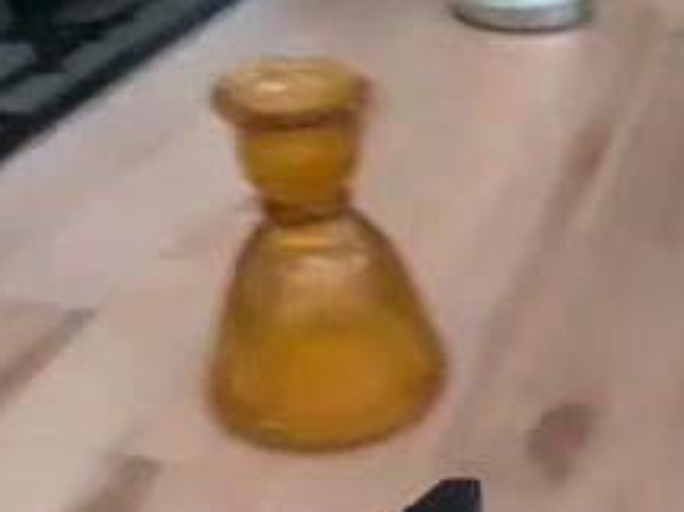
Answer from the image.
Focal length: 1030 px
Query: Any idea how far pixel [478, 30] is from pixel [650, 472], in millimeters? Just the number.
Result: 335
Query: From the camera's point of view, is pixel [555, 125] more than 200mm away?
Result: Yes.
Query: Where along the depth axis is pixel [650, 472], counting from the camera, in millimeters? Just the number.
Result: 265
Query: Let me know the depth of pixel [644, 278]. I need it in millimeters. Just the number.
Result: 344
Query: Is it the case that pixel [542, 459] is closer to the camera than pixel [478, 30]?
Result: Yes.
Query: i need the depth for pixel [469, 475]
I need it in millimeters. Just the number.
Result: 272
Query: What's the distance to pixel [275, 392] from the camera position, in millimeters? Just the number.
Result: 286
